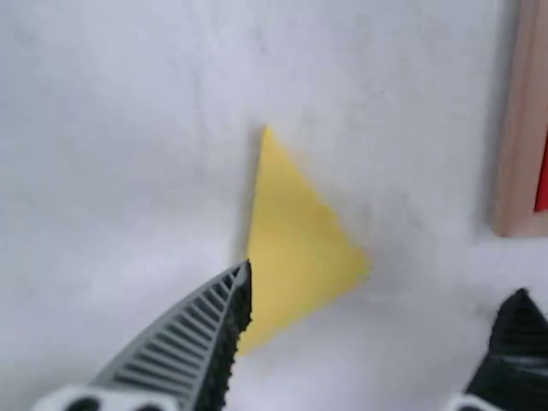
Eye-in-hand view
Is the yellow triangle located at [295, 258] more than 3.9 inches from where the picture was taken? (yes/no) Yes
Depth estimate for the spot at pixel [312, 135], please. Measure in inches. About 5.1 inches
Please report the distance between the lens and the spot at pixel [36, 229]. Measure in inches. About 5.8 inches
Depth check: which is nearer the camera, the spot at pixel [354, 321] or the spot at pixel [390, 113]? The spot at pixel [390, 113]
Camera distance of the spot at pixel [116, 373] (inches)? About 3.3 inches
